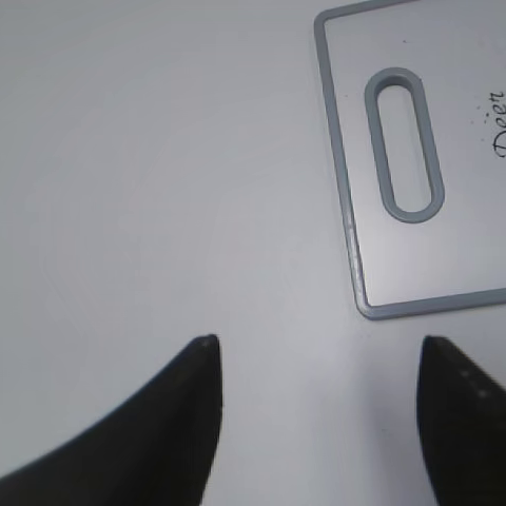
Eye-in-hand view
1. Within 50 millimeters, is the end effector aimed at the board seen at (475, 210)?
No
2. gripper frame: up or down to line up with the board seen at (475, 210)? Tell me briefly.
The gripper should go down.
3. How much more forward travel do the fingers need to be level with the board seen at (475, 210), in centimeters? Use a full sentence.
To be level with the board seen at (475, 210), the gripper must still advance 22.0 centimeters.
